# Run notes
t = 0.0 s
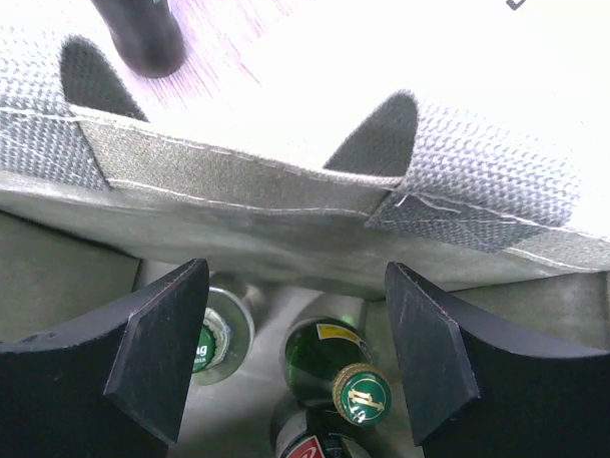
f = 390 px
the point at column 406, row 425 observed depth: 22 cm.
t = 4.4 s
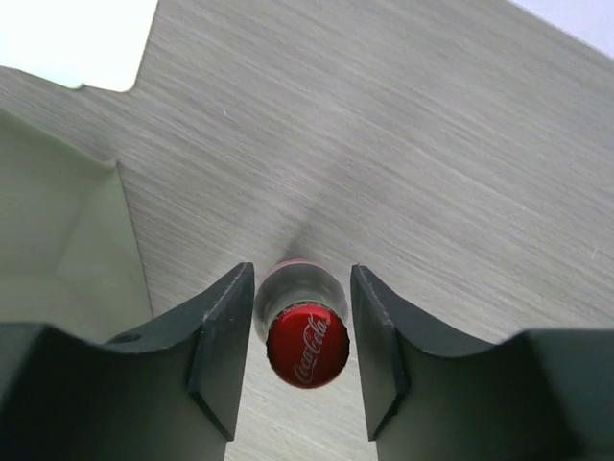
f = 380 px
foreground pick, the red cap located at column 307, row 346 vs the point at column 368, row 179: The red cap located at column 307, row 346.
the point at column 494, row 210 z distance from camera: 38 cm.
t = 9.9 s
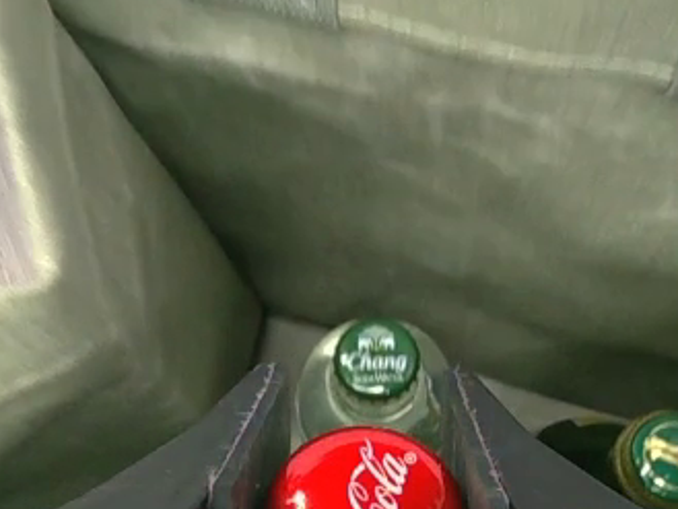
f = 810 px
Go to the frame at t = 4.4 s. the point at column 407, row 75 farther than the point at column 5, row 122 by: 17 cm.
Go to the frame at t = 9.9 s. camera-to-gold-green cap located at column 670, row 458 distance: 21 cm.
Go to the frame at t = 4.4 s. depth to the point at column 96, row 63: 37 cm.
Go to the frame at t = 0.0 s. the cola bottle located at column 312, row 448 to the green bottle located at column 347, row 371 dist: 6 cm.
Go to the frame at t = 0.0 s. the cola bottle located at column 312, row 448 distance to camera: 22 cm.
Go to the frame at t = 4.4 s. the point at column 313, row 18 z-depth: 39 cm.
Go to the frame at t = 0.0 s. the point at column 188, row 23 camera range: 41 cm.
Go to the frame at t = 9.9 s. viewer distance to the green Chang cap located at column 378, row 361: 25 cm.
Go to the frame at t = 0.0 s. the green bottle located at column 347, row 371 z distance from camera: 20 cm.
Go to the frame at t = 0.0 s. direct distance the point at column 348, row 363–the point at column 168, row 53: 32 cm.
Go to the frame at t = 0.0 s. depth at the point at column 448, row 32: 43 cm.
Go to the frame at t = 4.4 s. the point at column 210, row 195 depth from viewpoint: 37 cm.
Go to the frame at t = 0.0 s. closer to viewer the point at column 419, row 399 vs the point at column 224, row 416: The point at column 419, row 399.
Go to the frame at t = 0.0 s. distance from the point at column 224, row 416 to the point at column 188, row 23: 39 cm.
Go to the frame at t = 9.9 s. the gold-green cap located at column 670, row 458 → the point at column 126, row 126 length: 17 cm.
